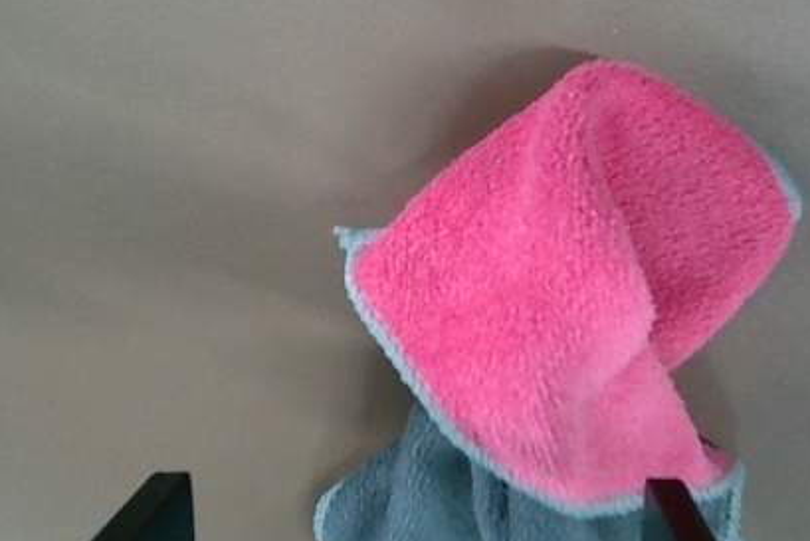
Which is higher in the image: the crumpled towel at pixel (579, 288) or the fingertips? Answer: the crumpled towel at pixel (579, 288)
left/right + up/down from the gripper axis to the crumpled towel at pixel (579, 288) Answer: right by 0.034 m, then up by 0.041 m
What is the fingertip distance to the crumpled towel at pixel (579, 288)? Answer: 0.055 m
